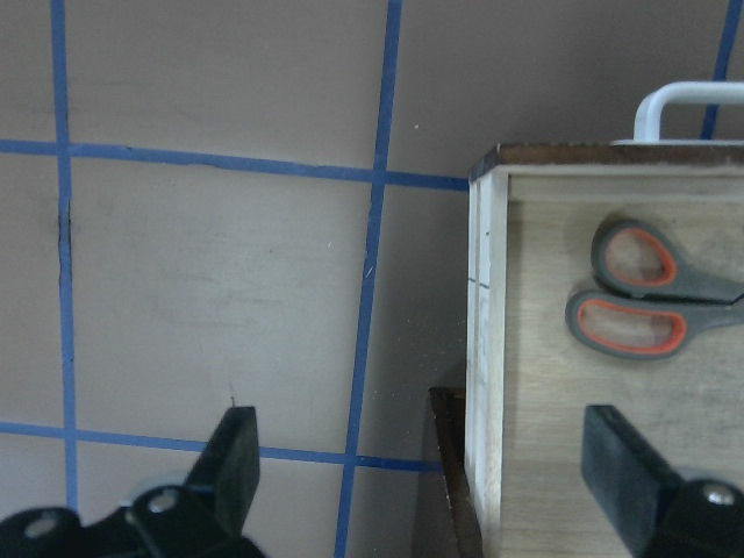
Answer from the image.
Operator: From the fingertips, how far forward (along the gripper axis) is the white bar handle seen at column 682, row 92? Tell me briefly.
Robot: About 13.9 centimeters along the axis.
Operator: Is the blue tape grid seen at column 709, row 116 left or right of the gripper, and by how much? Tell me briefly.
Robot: 22.4 centimeters to the right.
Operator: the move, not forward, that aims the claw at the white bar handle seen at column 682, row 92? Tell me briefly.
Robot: You'd go 13.6 centimeters to the right and 10.6 centimeters up.
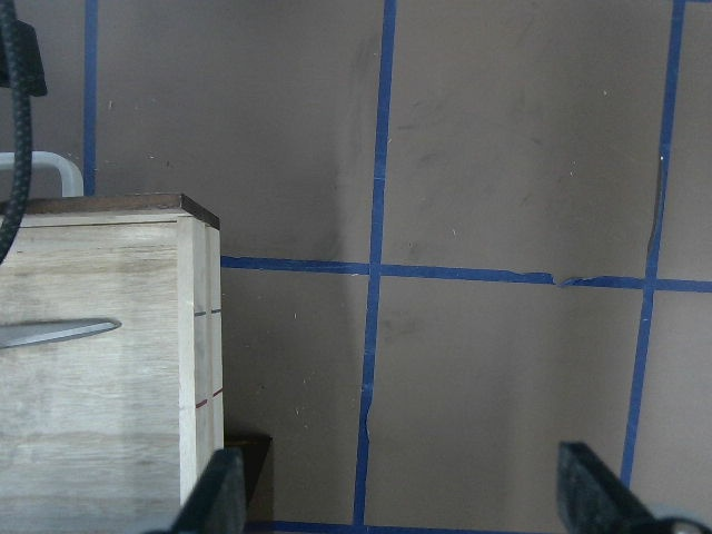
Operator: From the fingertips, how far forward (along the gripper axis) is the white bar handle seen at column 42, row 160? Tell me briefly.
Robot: About 15.6 centimeters along the axis.
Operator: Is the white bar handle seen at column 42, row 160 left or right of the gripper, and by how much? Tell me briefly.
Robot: 20.1 centimeters to the left.
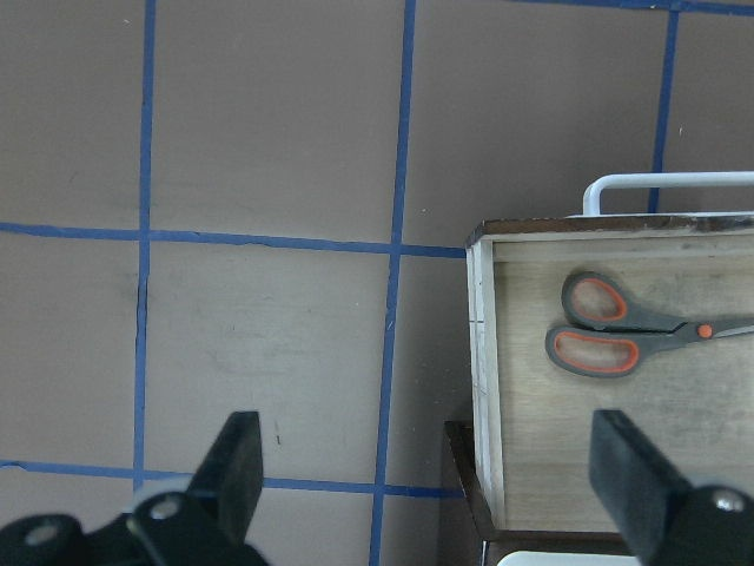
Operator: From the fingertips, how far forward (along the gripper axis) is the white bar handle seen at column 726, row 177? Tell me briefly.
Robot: About 25.4 centimeters along the axis.
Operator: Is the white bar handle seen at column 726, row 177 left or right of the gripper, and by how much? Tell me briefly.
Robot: 22.4 centimeters to the right.
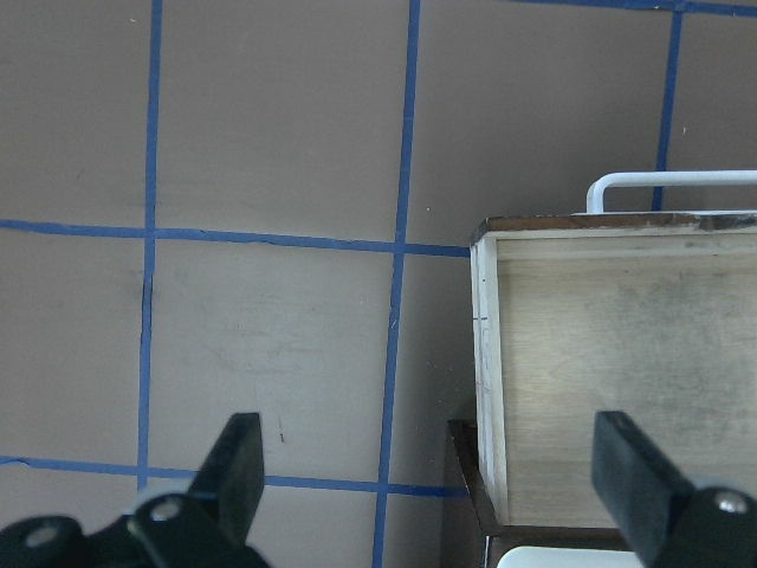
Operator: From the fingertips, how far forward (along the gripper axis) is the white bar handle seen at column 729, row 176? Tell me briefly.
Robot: About 25.6 centimeters along the axis.
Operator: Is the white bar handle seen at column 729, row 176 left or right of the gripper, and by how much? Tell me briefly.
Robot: 22.5 centimeters to the right.
